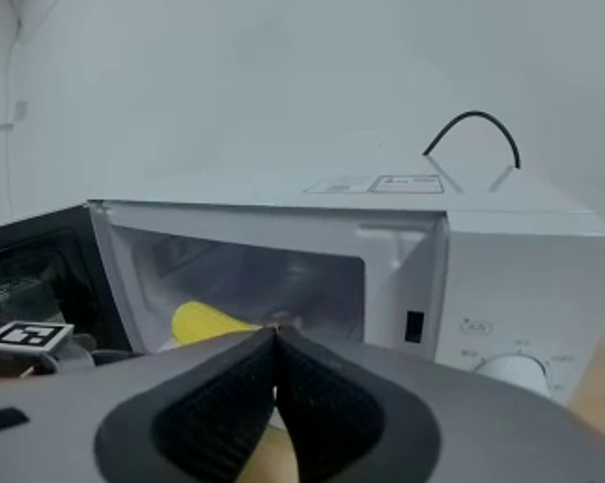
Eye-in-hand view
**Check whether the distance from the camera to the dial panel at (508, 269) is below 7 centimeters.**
No

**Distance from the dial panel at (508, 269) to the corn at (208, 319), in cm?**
26.3 centimeters

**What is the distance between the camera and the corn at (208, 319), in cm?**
28.4 centimeters

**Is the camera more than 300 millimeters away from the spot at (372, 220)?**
No

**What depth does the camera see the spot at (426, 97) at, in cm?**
54.7 centimeters

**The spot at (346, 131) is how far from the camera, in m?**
0.645 meters

